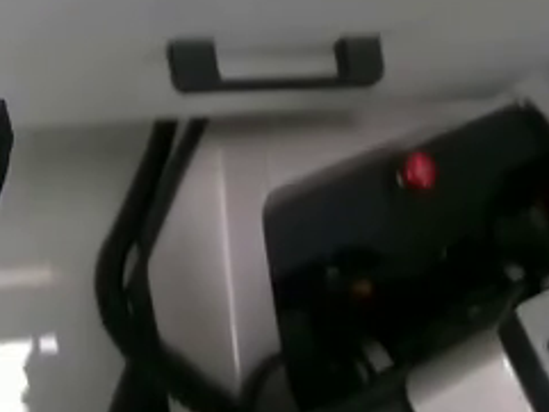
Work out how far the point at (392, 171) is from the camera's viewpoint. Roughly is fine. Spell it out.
Five hundred seventy-nine millimetres
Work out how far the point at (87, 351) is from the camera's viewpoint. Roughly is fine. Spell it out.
Six hundred seventy-four millimetres
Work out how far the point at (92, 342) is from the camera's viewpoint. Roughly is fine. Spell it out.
Six hundred seventy-six millimetres
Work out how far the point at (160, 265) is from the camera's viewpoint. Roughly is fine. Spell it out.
Five hundred thirty-six millimetres
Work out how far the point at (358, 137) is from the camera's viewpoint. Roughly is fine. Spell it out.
Five hundred seventy-three millimetres
